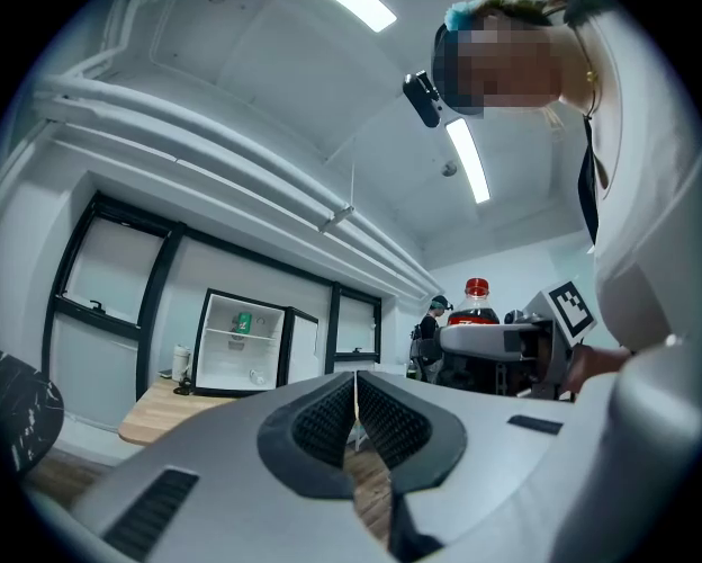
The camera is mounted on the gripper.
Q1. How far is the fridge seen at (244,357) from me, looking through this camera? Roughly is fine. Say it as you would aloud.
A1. eighty-three centimetres

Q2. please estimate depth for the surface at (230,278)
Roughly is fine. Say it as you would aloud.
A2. one hundred thirty centimetres

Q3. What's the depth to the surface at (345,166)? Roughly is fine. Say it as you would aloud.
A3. two hundred four centimetres

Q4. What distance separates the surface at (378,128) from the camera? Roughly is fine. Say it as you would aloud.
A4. one hundred fifty-six centimetres

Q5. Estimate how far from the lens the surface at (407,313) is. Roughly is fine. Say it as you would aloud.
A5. two hundred sixty-nine centimetres

